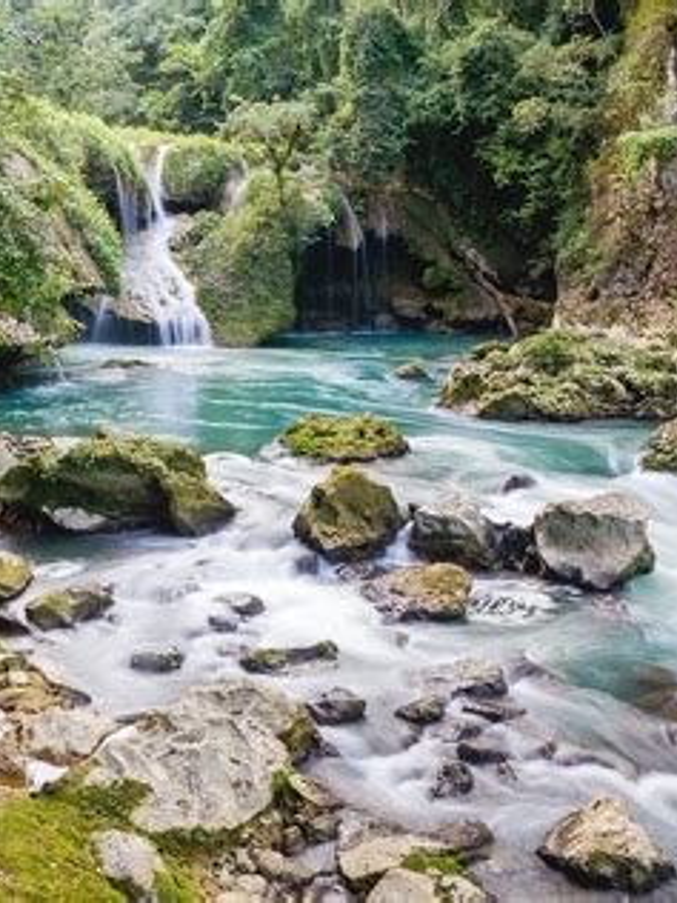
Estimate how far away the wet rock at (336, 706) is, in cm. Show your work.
Endpoints: (306, 708), (366, 702)
True span ≈ 30.8 cm
Apparent span = sqrt((366 - 306)^2 + (708 - 702)^2) = 60 px
Focal length ≈ 1000 px
Distance = focal length * true span / apparent span = 1000 * 30.8 / 60 = 513.3 cm
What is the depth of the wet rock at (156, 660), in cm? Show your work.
Endpoints: (128, 663), (184, 660)
True span ≈ 31.2 cm
Apparent span = sqrt((184 - 128)^2 + (663 - 660)^2) = 56 px
Distance = focal length * true span / apparent span = 1000 * 31.2 / 56 = 557.1 cm
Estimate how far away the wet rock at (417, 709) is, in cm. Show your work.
Endpoints: (394, 714), (446, 701)
True span ≈ 27.9 cm
Apparent span = sqrt((446 - 394)^2 + (714 - 701)^2) = 54 px
Distance = focal length * true span / apparent span = 1000 * 27.9 / 54 = 516.7 cm
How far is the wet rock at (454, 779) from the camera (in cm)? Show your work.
Endpoints: (429, 787), (473, 787)
True span ≈ 20.2 cm
Apparent span = 473 - 429 = 44 px
Distance = focal length * true span / apparent span = 1000 * 20.2 / 44 = 459.1 cm
